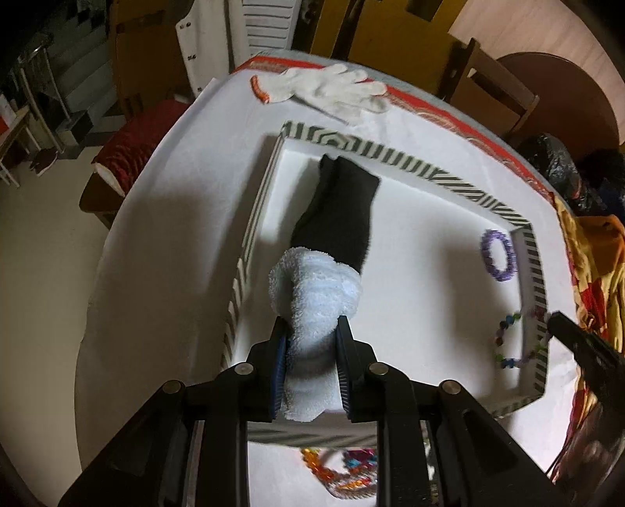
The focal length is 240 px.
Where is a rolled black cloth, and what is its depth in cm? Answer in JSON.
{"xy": [340, 210], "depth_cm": 16.1}
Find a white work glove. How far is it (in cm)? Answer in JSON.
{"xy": [327, 87], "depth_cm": 25.2}
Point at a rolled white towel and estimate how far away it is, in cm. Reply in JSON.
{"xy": [316, 296], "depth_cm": 10.7}
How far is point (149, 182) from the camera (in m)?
0.18
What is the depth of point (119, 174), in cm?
49.2
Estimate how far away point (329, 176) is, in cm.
16.7
